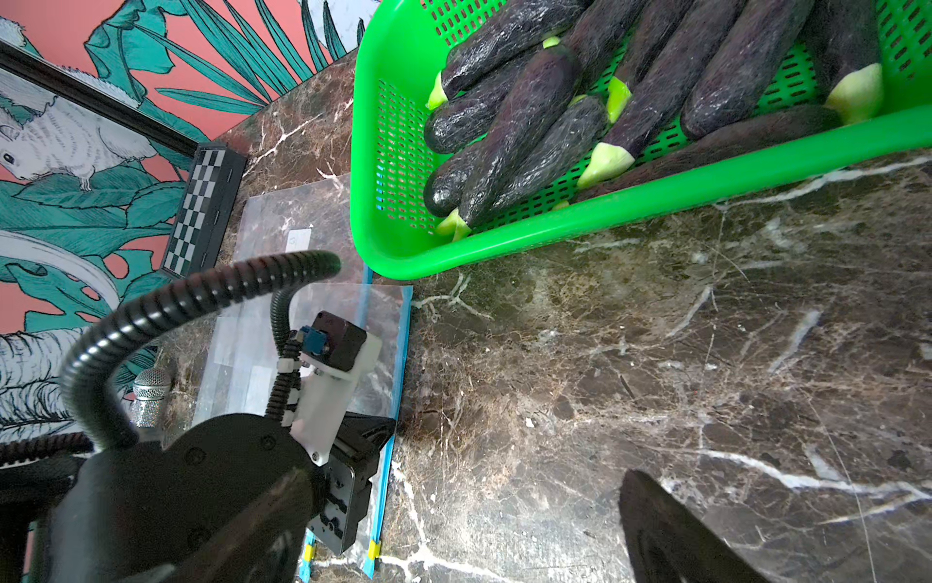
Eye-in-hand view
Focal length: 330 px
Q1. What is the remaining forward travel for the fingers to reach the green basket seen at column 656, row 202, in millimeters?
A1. That'd be 106mm.

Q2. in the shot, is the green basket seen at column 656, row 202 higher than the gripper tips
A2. Yes.

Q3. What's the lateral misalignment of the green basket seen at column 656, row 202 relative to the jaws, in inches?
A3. From here, 3.8in right.

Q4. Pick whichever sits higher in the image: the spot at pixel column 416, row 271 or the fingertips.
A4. In the image, the spot at pixel column 416, row 271 appears higher than the fingertips.

